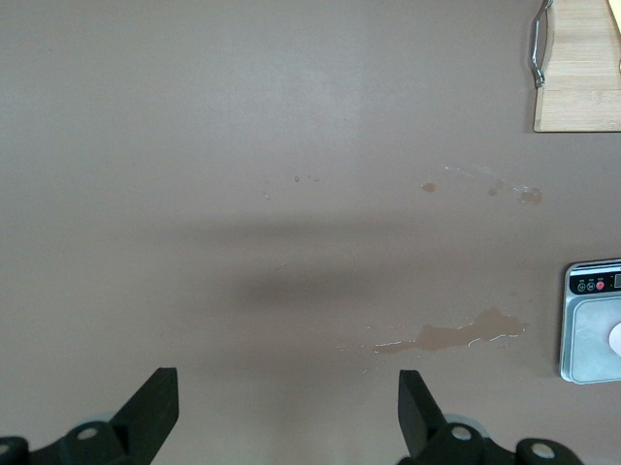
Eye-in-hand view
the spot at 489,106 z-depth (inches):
20.7
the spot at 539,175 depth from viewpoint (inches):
21.7
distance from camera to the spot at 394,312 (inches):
23.2
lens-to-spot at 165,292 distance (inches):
22.3
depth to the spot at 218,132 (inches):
20.4
